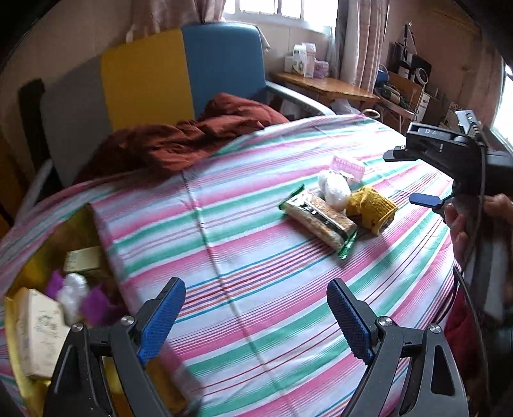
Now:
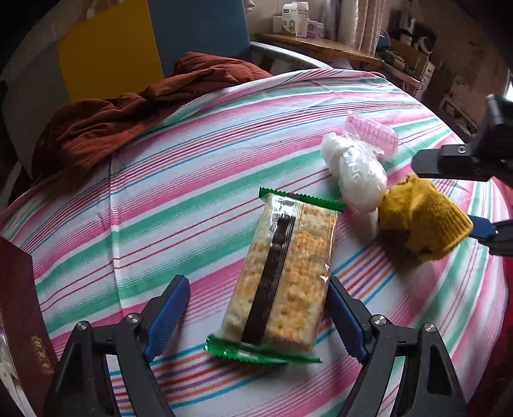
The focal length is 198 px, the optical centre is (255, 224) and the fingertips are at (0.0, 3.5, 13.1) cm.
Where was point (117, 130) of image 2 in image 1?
[186, 150]
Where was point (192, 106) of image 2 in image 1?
[237, 143]
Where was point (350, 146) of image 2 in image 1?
[331, 175]
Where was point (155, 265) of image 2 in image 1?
[229, 226]
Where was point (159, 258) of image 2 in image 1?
[231, 223]
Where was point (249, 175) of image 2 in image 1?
[277, 188]
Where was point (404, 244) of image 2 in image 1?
[362, 223]
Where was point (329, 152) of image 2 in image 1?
[320, 181]
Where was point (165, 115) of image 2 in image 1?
[220, 146]
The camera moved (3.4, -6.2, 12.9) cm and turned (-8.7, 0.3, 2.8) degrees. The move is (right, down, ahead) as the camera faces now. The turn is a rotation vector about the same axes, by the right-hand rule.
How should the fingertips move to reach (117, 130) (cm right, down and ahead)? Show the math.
Same point in image 1: (186, 150)
Lens distortion: too large to triangulate
Depth: about 17.3 cm
Right of the camera: about -16.5 cm
Down from the camera: about -11.3 cm
Offset = (right, down, depth) - fingertips = (-16.5, -11.3, 17.3) - (0.0, 3.5, 13.1) = (-16.5, -14.8, 4.2) cm
Between the fingers? no
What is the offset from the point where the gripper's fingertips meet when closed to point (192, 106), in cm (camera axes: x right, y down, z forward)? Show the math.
Same point in image 1: (237, 143)
Lens distortion: too large to triangulate
Depth: about 21.2 cm
Right of the camera: about -8.1 cm
Down from the camera: about -15.2 cm
Offset = (right, down, depth) - fingertips = (-8.1, -15.2, 21.2) - (0.0, 3.5, 13.1) = (-8.1, -18.7, 8.1) cm
Between the fingers? no
